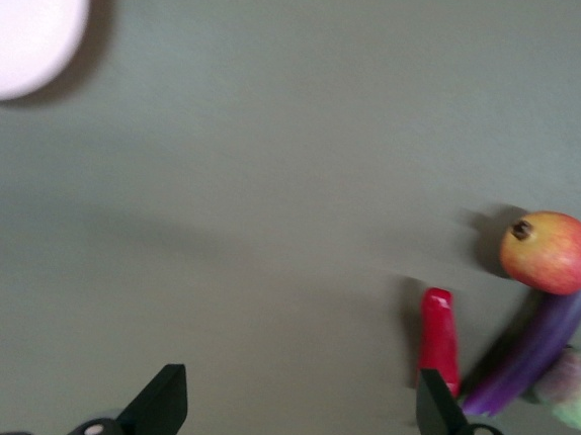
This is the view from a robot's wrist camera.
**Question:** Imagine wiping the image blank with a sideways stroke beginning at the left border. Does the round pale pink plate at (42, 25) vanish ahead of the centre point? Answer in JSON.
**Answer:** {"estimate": "yes"}

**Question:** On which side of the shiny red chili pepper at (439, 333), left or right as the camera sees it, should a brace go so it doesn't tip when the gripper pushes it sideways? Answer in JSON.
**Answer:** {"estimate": "right"}

